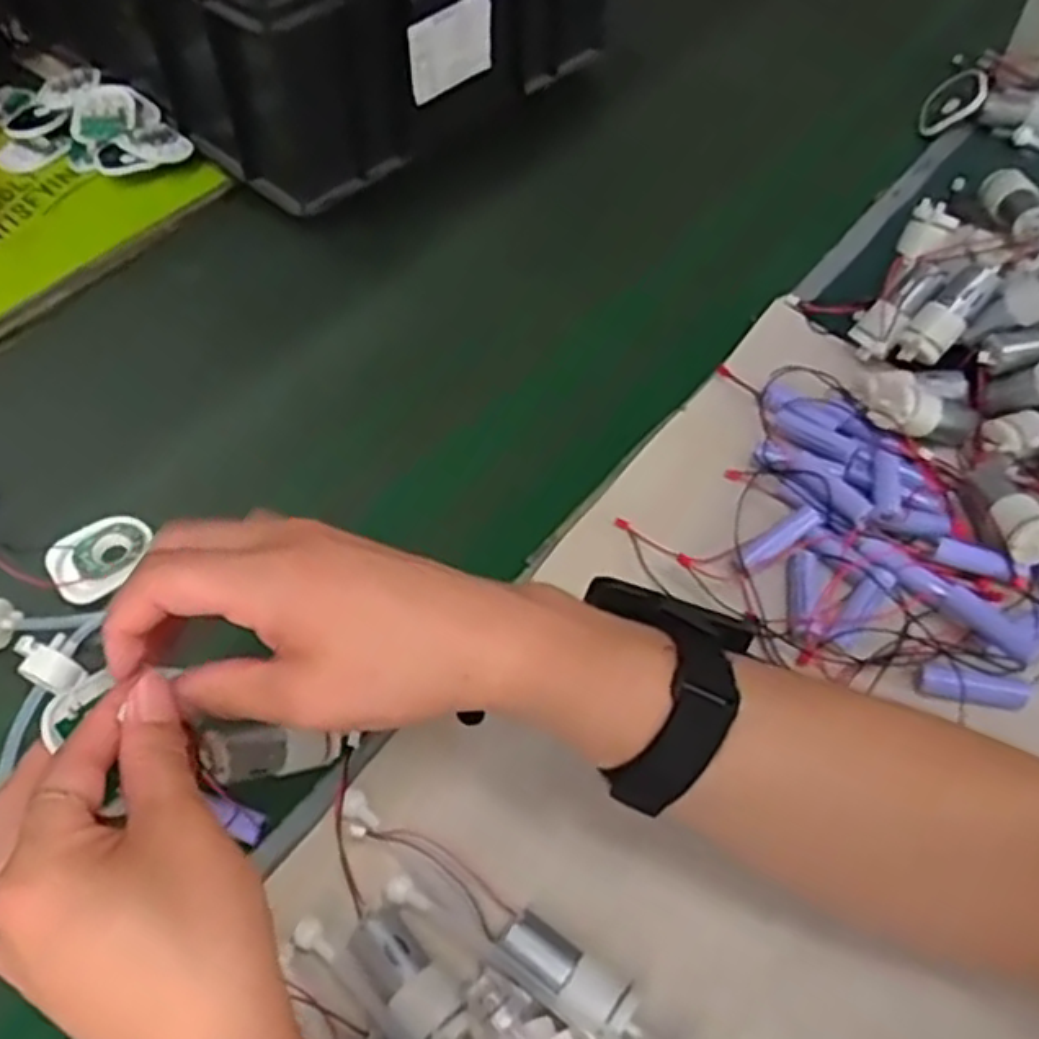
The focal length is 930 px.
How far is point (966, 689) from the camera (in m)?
0.443
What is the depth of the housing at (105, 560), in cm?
53.0
